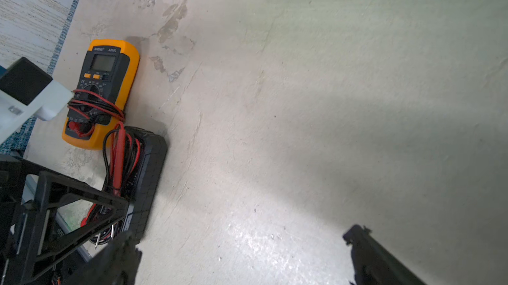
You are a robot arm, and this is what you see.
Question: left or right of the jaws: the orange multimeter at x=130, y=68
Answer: The orange multimeter at x=130, y=68? left.

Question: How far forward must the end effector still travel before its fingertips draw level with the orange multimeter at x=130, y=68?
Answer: 24.0 centimetres forward.

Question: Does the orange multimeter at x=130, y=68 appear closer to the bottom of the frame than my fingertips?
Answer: No.

